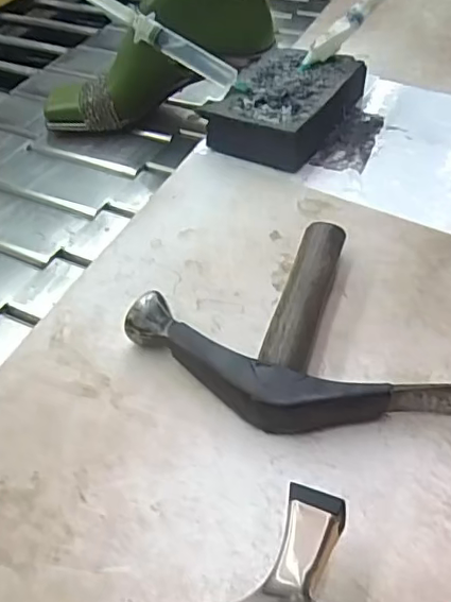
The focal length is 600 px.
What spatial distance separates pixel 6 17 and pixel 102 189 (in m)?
0.48

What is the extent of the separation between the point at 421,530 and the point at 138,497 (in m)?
0.12

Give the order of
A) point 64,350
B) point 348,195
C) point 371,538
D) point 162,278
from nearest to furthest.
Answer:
point 371,538, point 64,350, point 162,278, point 348,195

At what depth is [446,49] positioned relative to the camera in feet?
1.81

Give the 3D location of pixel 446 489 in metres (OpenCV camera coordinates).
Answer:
(0.096, 0.082, 0.273)

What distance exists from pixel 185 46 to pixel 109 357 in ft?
0.84

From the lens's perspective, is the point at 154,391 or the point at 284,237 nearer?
the point at 154,391

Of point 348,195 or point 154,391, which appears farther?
point 348,195

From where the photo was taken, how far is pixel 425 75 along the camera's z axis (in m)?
0.53

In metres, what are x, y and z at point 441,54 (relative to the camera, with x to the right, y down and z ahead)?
(0.199, -0.228, 0.546)

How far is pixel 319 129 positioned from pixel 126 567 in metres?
0.34

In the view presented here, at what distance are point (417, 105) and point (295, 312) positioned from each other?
0.27 m

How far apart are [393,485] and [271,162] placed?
24.8 centimetres

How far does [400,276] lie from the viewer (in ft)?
1.18

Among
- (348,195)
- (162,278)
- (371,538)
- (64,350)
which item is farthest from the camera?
(348,195)

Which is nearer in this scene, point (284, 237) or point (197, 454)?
point (197, 454)

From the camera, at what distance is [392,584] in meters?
0.25

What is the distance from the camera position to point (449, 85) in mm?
513

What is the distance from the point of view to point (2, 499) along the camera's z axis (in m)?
0.27

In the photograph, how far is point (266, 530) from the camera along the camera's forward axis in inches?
10.36

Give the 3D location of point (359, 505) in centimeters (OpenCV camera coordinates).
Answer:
(5.7, 8.8, 26.8)

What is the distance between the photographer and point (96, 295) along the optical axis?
35.1cm

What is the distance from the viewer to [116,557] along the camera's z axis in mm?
253
